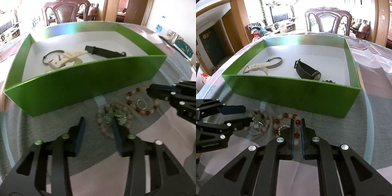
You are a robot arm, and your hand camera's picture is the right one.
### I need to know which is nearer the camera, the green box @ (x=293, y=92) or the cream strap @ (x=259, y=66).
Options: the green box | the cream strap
the green box

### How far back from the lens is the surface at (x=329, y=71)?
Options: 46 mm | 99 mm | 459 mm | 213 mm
213 mm

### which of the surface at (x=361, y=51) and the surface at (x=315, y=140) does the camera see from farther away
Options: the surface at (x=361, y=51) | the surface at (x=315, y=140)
the surface at (x=361, y=51)

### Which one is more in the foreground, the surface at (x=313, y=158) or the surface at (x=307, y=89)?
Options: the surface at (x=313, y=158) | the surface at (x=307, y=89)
the surface at (x=313, y=158)

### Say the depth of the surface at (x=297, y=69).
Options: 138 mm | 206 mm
206 mm

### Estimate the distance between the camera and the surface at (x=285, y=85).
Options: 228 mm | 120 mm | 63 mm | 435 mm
120 mm

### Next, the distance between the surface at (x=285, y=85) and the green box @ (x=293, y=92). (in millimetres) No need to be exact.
14 mm

